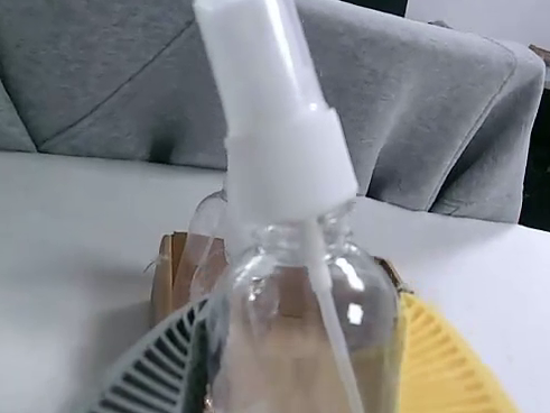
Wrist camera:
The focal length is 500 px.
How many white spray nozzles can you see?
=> There is one white spray nozzle.
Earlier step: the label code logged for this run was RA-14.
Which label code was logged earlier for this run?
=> The label code logged earlier was RA-14.
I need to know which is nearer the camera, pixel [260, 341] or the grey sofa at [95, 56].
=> pixel [260, 341]
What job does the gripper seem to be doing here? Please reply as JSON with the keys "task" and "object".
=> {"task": "gripping or handling a bottle", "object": "clear spray bottle"}
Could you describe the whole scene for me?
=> A clear spray bottle with a white top stands out in the foreground, between a dark ribbed gripper finger and a yellow one. Behind it are a brown object and another clear, rounded item on a white surface. Grey upholstered fabric stretches across the background.
